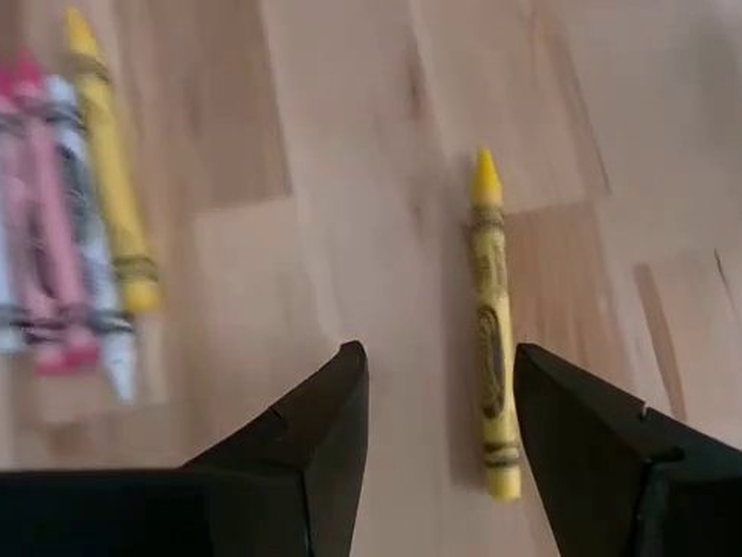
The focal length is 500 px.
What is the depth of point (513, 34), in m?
0.15
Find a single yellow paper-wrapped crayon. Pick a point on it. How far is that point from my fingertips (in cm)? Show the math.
Where the fingertips would meet: pixel (450, 363), depth ≈ 10.9 cm
Single yellow paper-wrapped crayon: pixel (489, 316), depth ≈ 13.2 cm
Ahead = object depth - fingertip depth = 13.2 - 10.9 = 2.3 cm
Right of the fingertips ≈ 1.2 cm
Down from the fingertips ≈ -0.8 cm
Total distance = √(ahead² + right² + down²) = √(2.3² + 1.2² + (-0.8)²) = 2.7 cm
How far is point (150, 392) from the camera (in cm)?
13.4
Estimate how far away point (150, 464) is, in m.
0.13
